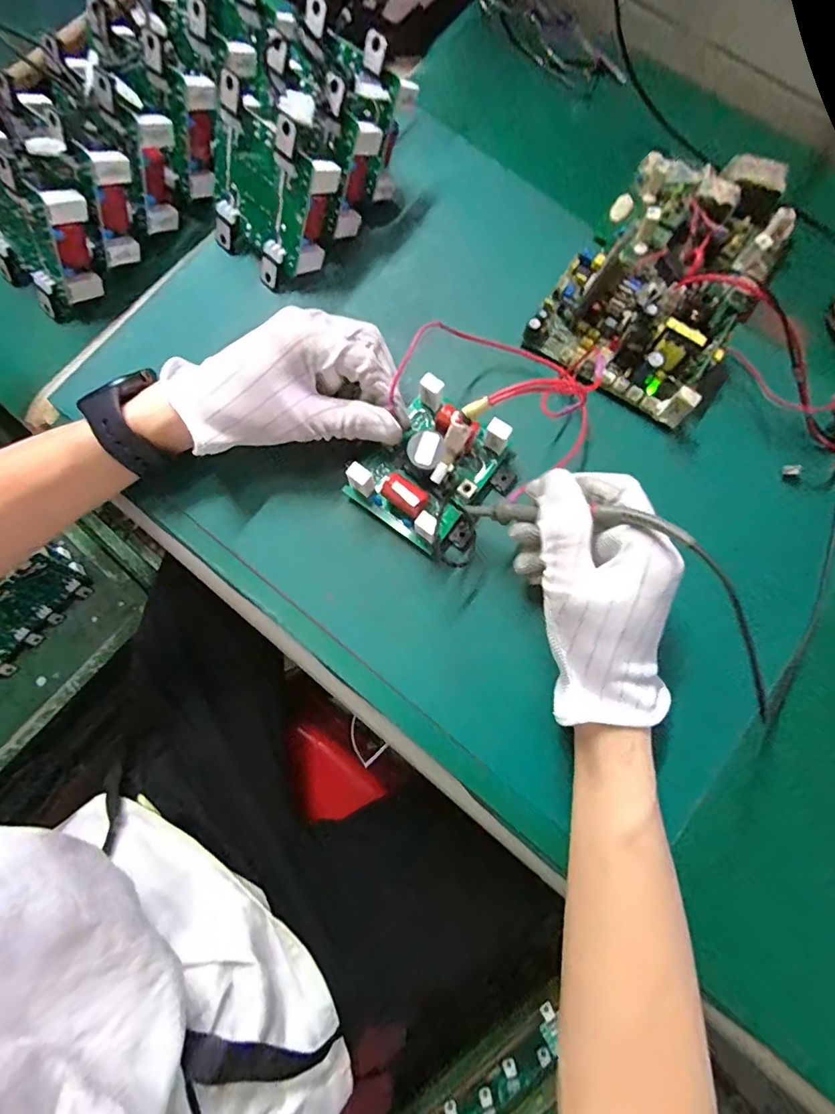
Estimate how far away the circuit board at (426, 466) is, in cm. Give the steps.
Endpoints: (503, 420), (417, 550)
Physical size: about 9.7 cm
Apparent size = sqrt((503 - 417)^2 + (550 - 420)^2) = 156 px
Focal length: about 480 px
Depth = focal length * physical size / apparent size = 480 * 9.7 / 156 = 29.8 cm
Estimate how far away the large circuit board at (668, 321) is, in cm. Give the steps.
Endpoints: (761, 156), (617, 401)
Physical size: about 19.6 cm
Apparent size = sqrt((761 - 617)^2 + (401 - 156)^2) = 284 px
Depth = focal length * physical size / apparent size = 480 * 19.6 / 284 = 33.1 cm
